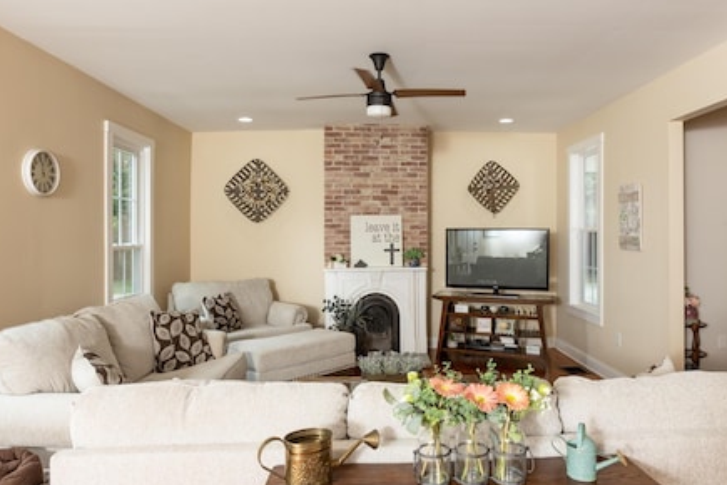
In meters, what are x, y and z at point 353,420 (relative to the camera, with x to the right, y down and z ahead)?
(-0.03, 0.56, 1.71)

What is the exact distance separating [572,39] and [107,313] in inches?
131

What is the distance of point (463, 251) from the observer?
19.2ft

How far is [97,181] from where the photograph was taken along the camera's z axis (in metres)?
4.14

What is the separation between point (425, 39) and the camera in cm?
319

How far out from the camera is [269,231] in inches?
245

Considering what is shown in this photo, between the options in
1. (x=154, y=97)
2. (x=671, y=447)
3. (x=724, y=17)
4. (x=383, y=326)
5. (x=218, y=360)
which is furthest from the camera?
(x=383, y=326)

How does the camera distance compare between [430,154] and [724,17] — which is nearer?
[724,17]

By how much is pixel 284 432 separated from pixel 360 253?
14.0ft

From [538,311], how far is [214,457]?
422cm

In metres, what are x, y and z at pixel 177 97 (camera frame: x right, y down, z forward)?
(-1.57, -1.23, 4.68)

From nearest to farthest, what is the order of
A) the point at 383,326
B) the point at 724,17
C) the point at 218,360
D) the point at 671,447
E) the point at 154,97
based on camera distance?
the point at 671,447 → the point at 724,17 → the point at 218,360 → the point at 154,97 → the point at 383,326

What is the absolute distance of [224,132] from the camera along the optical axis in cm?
621

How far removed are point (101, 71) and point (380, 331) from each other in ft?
11.6

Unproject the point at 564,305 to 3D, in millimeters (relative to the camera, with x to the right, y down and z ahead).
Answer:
(2293, 714, 6146)

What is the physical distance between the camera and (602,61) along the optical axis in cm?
359

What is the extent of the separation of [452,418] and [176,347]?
2.71 m

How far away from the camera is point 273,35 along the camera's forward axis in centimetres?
318

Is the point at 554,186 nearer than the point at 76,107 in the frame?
No

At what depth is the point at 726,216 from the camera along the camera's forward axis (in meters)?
4.49

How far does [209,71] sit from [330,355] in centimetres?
264

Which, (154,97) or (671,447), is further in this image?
(154,97)

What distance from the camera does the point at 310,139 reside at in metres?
6.16
